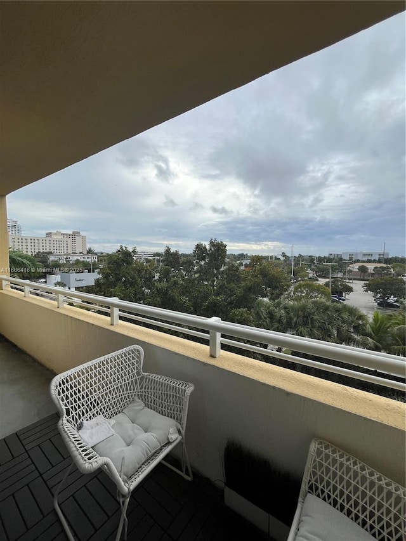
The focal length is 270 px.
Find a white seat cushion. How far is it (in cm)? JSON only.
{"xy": [136, 437], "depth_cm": 154.4}
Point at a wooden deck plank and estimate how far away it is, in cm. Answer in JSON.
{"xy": [28, 507], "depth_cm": 157.1}
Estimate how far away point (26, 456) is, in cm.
187.6
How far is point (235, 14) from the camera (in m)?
1.163
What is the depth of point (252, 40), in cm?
126.7
